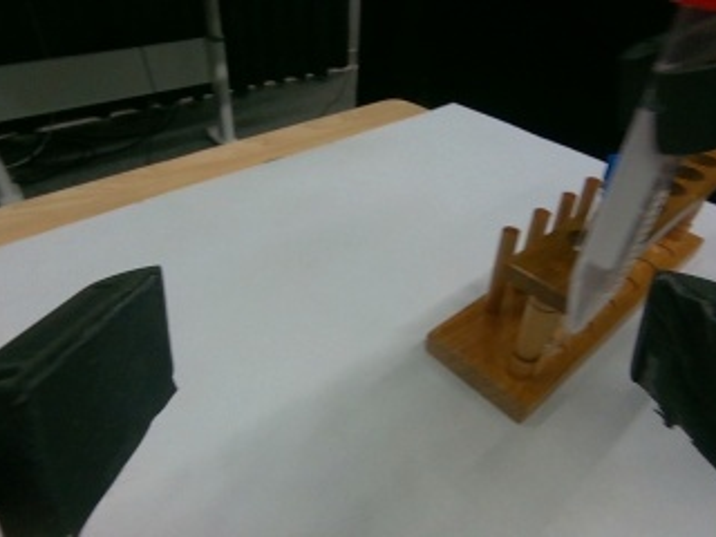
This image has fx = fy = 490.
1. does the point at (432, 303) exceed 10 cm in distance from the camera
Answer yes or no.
Yes
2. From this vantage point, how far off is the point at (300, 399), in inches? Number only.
10.1
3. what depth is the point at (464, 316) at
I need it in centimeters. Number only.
29.0
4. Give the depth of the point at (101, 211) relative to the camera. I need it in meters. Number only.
0.421
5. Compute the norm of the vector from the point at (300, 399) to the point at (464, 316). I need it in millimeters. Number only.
107
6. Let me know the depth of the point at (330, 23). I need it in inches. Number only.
95.9
